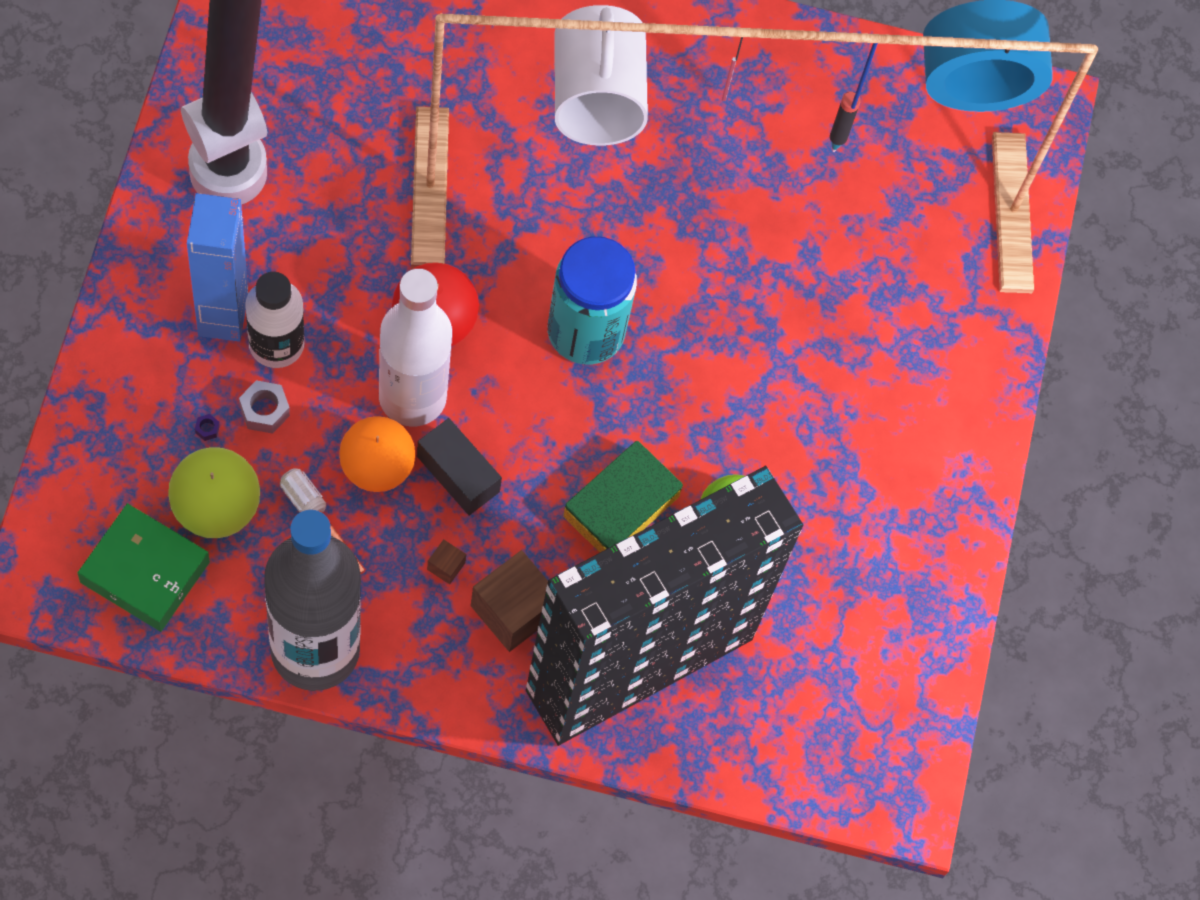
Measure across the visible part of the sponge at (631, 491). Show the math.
Actual size: about 9.4 cm
Endpoints: (583, 535), (662, 464)
Apparent size = sqrt((662 - 583)^2 + (535 - 464)^2) = 106 px
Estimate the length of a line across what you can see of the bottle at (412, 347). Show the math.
Actual size: about 5.8 cm
Endpoints: (380, 346), (450, 349)
Apparent size = sqrt((450 - 380)^2 + (349 - 346)^2) = 70 px
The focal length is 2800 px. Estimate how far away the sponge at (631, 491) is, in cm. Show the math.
Distance from the camera = focal length * actual size / apparent size = 2800 * 9.4 / 106 = 248.3 cm
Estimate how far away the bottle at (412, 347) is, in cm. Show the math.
Distance from the camera = focal length * actual size / apparent size = 2800 * 5.8 / 70 = 232.0 cm
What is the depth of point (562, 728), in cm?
232.0
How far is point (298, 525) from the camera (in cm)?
210.6
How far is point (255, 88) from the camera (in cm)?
257.5
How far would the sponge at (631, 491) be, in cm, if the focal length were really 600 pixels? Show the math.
Distance from the camera = focal length * actual size / apparent size = 600 * 9.4 / 106 = 53.2 cm
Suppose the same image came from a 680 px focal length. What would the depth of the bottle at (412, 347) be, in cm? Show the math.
Distance from the camera = focal length * actual size / apparent size = 680 * 5.8 / 70 = 56.3 cm
